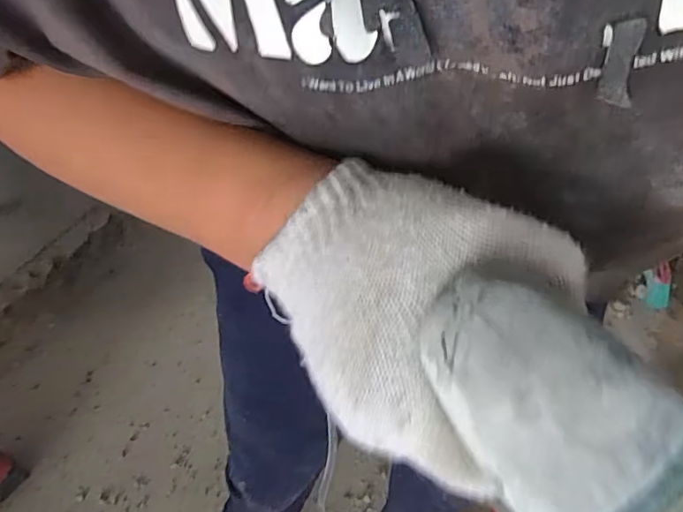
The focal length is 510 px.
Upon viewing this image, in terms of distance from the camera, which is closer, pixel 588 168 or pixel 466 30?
pixel 466 30

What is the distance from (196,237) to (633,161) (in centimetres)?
17.7

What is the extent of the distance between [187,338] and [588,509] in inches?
55.33

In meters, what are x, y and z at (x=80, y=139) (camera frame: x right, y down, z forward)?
(-0.123, -0.055, 0.245)

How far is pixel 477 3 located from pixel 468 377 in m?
0.108

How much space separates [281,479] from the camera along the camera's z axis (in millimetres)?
613

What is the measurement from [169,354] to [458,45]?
136.8cm

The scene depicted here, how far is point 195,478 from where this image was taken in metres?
1.132

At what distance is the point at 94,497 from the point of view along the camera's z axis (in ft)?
3.551

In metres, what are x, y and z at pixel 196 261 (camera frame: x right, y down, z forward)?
(-0.452, 0.019, 1.606)

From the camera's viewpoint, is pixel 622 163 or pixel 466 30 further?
pixel 622 163

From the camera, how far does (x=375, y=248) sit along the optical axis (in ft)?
0.518

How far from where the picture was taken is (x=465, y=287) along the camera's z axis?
13.4cm

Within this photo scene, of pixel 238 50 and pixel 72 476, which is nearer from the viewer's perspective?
pixel 238 50

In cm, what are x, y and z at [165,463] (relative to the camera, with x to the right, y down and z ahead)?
(-39.7, 46.9, 114.9)

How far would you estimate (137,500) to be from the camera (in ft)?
3.559

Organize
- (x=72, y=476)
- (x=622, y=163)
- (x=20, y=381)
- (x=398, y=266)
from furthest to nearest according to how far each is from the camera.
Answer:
(x=20, y=381) > (x=72, y=476) > (x=622, y=163) > (x=398, y=266)

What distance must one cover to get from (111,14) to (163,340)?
133.3cm

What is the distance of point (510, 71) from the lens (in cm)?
16.0

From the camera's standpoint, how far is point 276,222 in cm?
19.0

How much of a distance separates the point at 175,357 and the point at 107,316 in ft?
0.959

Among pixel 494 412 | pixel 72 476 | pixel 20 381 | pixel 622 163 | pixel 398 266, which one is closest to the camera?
pixel 494 412

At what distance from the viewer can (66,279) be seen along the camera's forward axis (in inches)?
56.49
